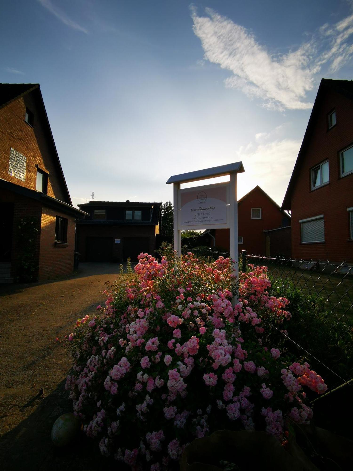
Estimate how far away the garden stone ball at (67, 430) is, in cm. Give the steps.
Endpoints: (65, 413), (65, 446)
Actual span: about 24.2 cm
Span in pixels = 446 - 413 = 33 px
Focal length: about 260 px
Depth = focal length * actual span / span in pixels = 260 * 24.2 / 33 = 190.7 cm
